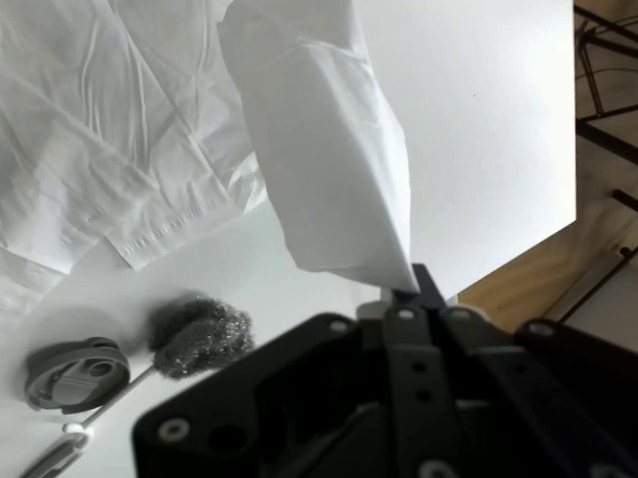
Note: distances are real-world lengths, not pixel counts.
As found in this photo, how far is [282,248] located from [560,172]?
33.8 centimetres

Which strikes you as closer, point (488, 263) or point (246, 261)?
point (246, 261)

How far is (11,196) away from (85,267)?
82 mm

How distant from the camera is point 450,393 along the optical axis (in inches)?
3.56

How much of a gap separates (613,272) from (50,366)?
2.524 metres

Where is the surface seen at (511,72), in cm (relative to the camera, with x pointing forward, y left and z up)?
(45.5, -17.9, 15.5)

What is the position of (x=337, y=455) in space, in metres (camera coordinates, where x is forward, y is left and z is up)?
(0.083, -0.003, -0.037)

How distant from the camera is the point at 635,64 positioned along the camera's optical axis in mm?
1506

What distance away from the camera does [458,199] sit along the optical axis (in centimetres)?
52.7

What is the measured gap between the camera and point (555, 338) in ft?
0.381

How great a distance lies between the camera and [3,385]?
43.8 cm

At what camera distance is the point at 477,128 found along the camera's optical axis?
0.478 m

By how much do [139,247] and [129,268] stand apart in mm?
23

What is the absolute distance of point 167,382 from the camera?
51.3cm

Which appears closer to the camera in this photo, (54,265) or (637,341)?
(54,265)

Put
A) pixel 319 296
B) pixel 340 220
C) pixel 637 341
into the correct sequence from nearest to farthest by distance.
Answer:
pixel 340 220 < pixel 319 296 < pixel 637 341

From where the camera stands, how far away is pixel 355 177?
148 mm

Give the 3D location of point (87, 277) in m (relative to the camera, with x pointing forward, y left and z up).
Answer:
(0.409, 0.194, -0.032)

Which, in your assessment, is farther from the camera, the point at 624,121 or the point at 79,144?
the point at 624,121

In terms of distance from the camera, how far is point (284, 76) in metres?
0.152

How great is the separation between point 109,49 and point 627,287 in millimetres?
2632

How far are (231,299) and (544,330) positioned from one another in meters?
0.396

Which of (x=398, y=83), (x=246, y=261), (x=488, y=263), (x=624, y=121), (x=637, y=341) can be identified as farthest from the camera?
(x=637, y=341)
